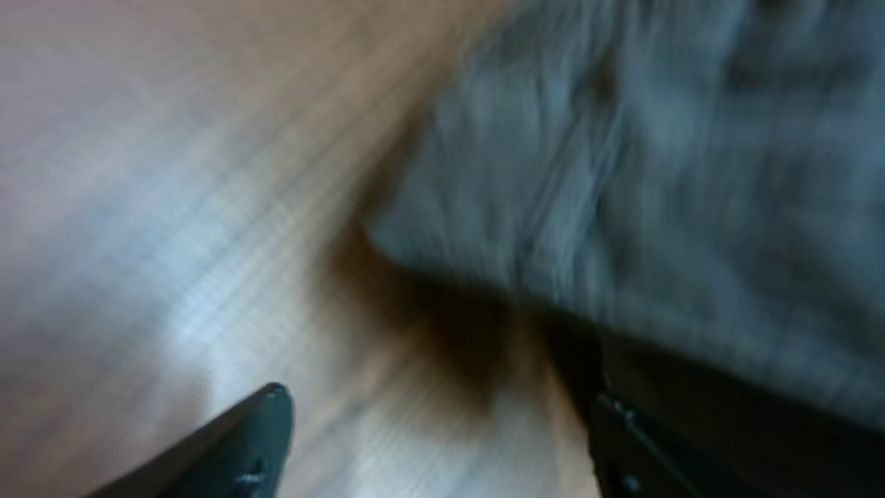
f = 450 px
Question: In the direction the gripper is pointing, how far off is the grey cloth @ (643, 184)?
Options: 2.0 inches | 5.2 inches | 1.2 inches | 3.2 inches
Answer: 2.0 inches

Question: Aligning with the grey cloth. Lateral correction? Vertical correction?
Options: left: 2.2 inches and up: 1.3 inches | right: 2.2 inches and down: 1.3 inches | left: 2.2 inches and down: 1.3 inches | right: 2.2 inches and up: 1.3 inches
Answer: right: 2.2 inches and up: 1.3 inches

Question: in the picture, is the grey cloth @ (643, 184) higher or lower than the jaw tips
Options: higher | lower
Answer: higher

